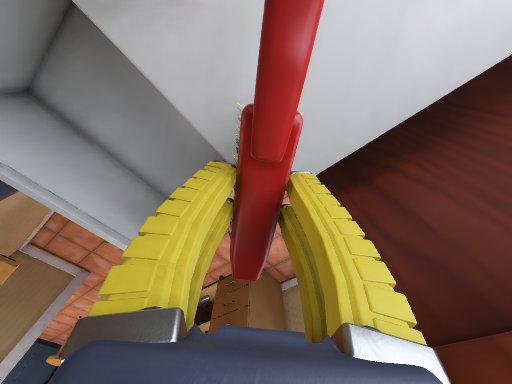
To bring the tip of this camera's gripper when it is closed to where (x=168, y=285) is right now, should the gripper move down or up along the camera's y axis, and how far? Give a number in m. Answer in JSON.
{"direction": "down", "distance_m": 0.027}

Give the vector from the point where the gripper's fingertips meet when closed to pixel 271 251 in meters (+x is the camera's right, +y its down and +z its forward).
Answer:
(0.151, 0.583, 1.744)

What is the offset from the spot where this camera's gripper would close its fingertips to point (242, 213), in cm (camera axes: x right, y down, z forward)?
(-1.2, 1.3, -0.5)

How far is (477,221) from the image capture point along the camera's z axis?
0.456 ft

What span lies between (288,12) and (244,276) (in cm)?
18.9

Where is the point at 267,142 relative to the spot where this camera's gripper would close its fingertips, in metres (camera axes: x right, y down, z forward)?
(0.004, -0.029, -0.043)

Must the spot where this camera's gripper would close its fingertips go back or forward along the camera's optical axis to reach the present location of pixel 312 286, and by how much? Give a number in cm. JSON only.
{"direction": "back", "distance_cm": 4.8}

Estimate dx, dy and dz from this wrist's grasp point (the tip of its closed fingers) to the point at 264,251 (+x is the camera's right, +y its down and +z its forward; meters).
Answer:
(0.005, 0.049, 0.018)

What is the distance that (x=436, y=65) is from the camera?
166mm

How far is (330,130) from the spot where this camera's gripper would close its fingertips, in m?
0.112

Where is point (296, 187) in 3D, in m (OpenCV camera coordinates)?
(0.025, -0.003, 0.121)

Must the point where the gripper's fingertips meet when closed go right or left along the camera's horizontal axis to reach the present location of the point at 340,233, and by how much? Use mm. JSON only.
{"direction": "right", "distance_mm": 37}

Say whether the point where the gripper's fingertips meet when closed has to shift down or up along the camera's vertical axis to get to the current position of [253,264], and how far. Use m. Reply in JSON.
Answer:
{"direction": "down", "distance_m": 0.064}

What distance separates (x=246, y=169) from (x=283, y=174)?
0.024 meters

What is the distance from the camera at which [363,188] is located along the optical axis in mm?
227

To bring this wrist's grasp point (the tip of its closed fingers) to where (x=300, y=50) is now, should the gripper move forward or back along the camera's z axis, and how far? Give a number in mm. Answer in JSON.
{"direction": "back", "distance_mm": 68}

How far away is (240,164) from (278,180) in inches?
1.04

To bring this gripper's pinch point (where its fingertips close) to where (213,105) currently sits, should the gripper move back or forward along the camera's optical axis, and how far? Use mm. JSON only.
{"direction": "forward", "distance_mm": 40}

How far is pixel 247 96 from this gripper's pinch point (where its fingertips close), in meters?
0.100

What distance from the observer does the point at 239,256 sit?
0.558ft
